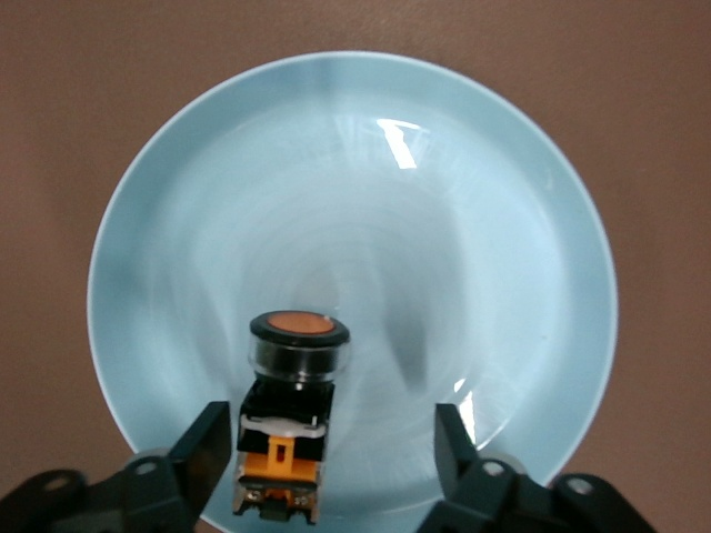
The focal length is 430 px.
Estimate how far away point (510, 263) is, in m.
0.16
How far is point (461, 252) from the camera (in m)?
0.16
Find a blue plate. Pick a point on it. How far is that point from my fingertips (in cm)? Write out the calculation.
Where the fingertips would meet: at (332, 434), depth: about 16.4 cm
Blue plate: at (488, 201), depth: about 15.9 cm
Ahead = object depth - fingertip depth = 15.9 - 16.4 = -0.5 cm
Right of the fingertips: about 5.8 cm
Down from the fingertips: about -8.8 cm
Distance = sqrt(ahead^2 + right^2 + down^2) = sqrt((-0.5)^2 + 5.8^2 + (-8.8)^2) = 10.6 cm
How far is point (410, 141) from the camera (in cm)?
15.6
